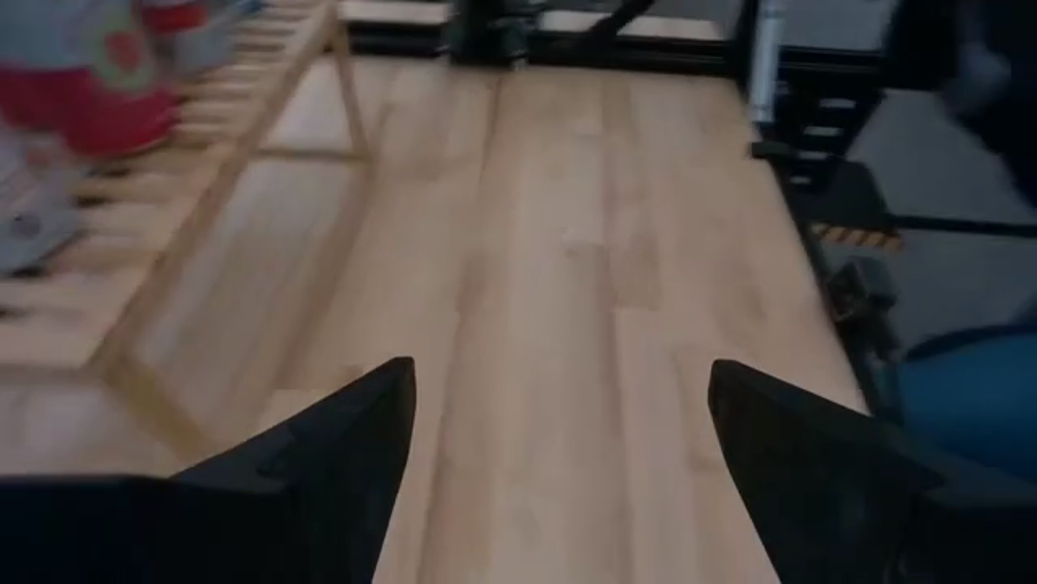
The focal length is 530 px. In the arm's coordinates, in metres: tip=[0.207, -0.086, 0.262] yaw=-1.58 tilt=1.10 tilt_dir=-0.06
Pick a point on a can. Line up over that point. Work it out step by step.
Can: at (76, 57)
Spot straight below the gripper: below the image
Error right in the image ≈ -0.238 m
Error up in the image ≈ 0.211 m
Image right, in the arm's axes = (cos(yaw), sin(yaw)) = (cos(-1.58), sin(-1.58)) = (-0.009, -1.000)
Image up, in the arm's axes = (-sin(yaw), cos(yaw)) = (1.000, -0.009)
Move = error right · image right + error up · image up = -0.238 · (-0.009, -1.000) + 0.211 · (1.000, -0.009) = (0.213, 0.236) m
Goal = tip + move = (0.207, -0.086) + (0.213, 0.236) = (0.420, 0.150) m
Length of the move = √(0.213² + 0.236²) = 0.318 m
Lined up before moving (within 0.02 m)? 0.318 ≥ 0.02, so no
